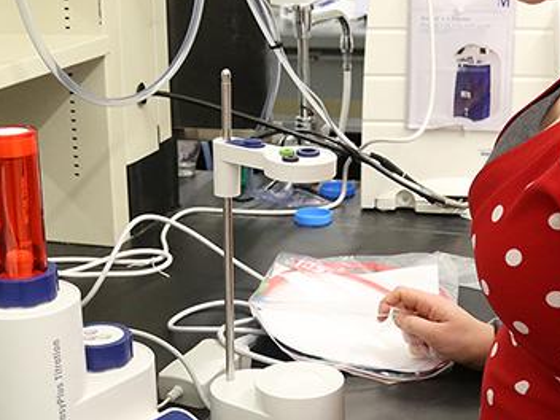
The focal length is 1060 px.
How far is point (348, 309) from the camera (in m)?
1.304
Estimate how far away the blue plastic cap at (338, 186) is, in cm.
194.7
